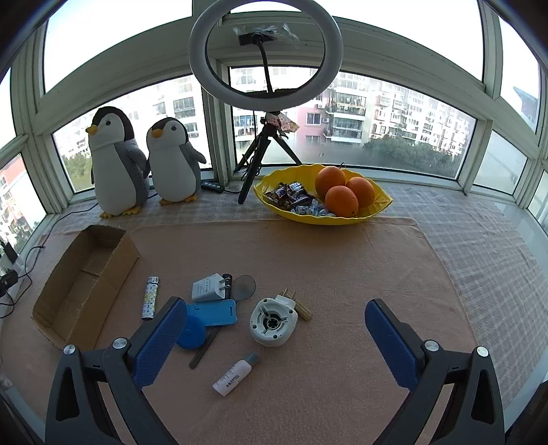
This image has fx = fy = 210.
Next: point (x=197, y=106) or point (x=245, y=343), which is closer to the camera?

Point (x=245, y=343).

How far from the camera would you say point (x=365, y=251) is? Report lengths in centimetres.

37.4 centimeters.

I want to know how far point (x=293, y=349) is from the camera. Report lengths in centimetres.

25.3 centimeters.

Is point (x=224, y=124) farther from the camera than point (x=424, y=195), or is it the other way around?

Point (x=424, y=195).

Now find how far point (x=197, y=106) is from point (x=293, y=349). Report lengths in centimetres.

55.9 centimeters.

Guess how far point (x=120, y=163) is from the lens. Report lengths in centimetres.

39.4 centimeters.

